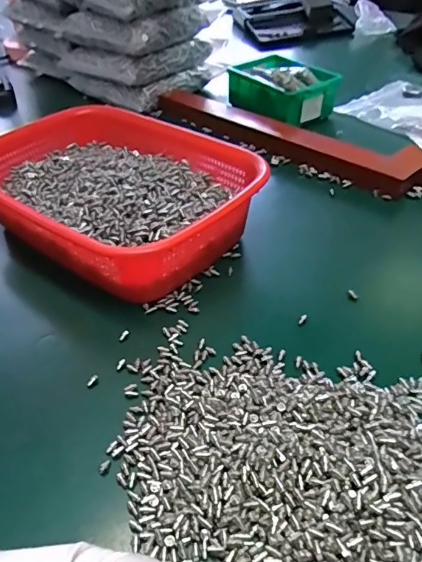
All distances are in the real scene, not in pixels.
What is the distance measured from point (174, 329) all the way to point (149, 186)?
0.159 metres

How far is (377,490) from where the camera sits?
251 mm

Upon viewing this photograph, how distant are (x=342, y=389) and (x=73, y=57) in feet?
2.375

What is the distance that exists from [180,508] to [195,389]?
0.296ft

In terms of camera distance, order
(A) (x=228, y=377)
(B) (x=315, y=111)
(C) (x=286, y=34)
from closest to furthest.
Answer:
(A) (x=228, y=377) < (B) (x=315, y=111) < (C) (x=286, y=34)

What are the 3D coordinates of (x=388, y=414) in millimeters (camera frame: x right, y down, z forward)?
(119, 92, 300)

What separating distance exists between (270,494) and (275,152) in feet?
1.581

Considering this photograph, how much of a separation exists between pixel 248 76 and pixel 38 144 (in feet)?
1.094

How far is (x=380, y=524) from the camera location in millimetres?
237

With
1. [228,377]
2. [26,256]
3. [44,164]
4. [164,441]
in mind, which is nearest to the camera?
[164,441]

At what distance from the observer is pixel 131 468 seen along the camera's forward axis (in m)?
0.273

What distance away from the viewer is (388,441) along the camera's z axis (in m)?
0.280

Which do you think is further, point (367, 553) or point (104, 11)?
point (104, 11)

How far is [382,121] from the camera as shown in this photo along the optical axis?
0.693 m

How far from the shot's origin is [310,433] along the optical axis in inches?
11.26

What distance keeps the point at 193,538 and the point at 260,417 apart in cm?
9.1

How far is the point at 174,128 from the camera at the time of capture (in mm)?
522

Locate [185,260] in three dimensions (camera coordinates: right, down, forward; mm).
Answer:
(-24, -15, 400)

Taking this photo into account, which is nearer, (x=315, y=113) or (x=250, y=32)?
(x=315, y=113)

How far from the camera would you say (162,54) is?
2.407ft

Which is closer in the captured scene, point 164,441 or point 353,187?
point 164,441

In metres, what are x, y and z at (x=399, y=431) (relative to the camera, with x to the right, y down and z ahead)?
(0.122, 0.099, 0.288)

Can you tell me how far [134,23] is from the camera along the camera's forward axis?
27.00 inches
